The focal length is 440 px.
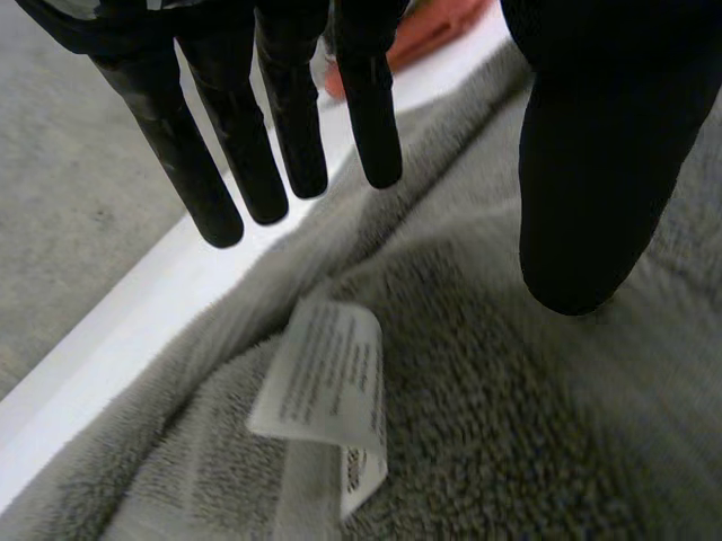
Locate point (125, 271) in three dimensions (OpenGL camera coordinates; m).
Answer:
(-0.320, 0.004, -0.596)

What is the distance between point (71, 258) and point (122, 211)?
9.1 centimetres

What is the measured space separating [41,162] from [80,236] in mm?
97

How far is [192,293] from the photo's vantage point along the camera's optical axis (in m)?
0.355

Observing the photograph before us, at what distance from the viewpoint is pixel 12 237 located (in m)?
0.509

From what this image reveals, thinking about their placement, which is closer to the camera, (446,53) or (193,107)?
(446,53)

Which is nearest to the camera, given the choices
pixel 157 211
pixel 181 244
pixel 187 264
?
pixel 187 264

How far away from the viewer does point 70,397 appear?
34.3 cm

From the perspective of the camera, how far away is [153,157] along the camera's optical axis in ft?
2.108

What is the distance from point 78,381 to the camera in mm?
361

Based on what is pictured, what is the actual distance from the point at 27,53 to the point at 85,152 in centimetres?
12.7

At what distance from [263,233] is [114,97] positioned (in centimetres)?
41.9

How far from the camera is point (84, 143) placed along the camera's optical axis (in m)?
0.575

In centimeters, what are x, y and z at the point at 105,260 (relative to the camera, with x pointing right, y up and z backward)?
(-33.8, 1.8, -58.0)

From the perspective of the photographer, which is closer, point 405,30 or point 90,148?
point 405,30

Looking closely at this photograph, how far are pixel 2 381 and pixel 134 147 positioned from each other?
0.339m

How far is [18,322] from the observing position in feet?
1.654

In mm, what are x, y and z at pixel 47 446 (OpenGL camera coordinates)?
(-212, -117, -296)

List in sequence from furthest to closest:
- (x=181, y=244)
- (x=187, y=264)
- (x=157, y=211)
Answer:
1. (x=157, y=211)
2. (x=181, y=244)
3. (x=187, y=264)

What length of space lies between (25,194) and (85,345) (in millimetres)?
224

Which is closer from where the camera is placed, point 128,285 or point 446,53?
point 446,53

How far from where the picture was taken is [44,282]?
1.730ft

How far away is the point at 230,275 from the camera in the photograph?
0.333 meters
